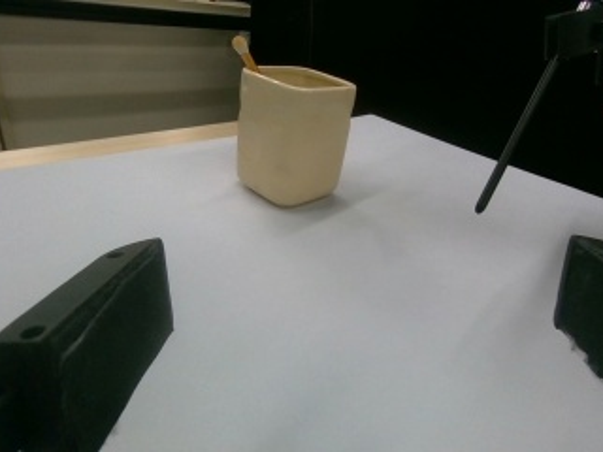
Input: What's the distance from my viewpoint to the spot at (321, 322)? Report lengths in m.
Output: 0.257
Input: Next, the distance between the spot at (321, 322) and the cup at (294, 132). Report lengths in m.
Output: 0.160
Input: Depth of the cup at (294, 132) from the viewer? Report lengths in m.
Output: 0.336
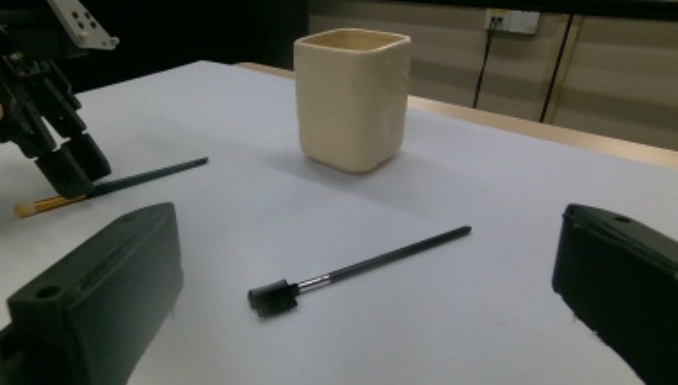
Input: What's the distance from my viewpoint to the cream square cup at (353, 100)? Report lengths in m.
Output: 0.306
Input: Next, the distance between the spot at (538, 157) and the cream square cup at (353, 100). Report lengths in m.
Output: 0.201
Input: Depth of the spot at (127, 177) from the viewer? Report lengths in m.
Output: 0.345
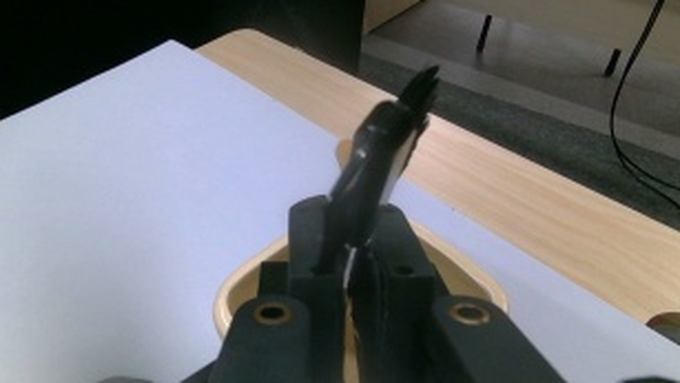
Input: What's the distance from my viewpoint to the spot at (260, 246)? Report lengths in m.
Output: 0.322
Input: Next, the distance between the black utensil at (379, 151) and the spot at (663, 131). Report lengths in m.
Output: 1.588
Input: Depth of the spot at (568, 319) from the viewer? Report lengths in m.
Output: 0.276
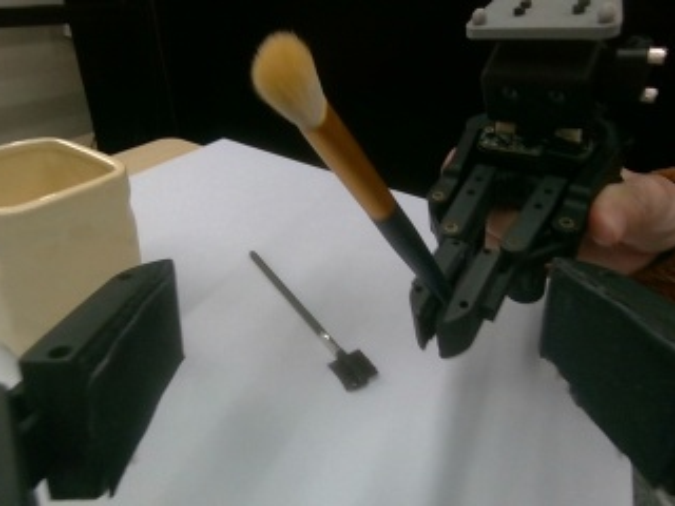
Input: What's the distance from my viewpoint to the cup at (28, 239)? Report lengths in m.
Output: 0.215
Input: Next, the distance between the thin dark brush at (313, 321) and the spot at (619, 466). Report lengths in m.
Output: 0.200
Input: Depth of the thin dark brush at (313, 321) from the viewer? Report lengths in m.
Output: 0.327
